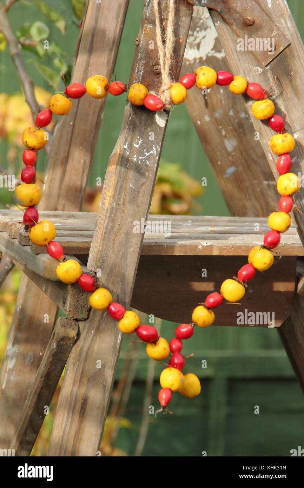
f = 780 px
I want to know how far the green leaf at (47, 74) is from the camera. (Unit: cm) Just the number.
111.5
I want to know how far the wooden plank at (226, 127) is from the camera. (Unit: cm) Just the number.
98.1
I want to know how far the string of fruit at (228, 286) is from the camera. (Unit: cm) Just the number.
74.4
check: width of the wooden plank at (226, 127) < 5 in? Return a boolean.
True
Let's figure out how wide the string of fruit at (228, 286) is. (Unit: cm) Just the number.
30.2
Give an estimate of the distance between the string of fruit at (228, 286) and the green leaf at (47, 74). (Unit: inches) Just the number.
20.3
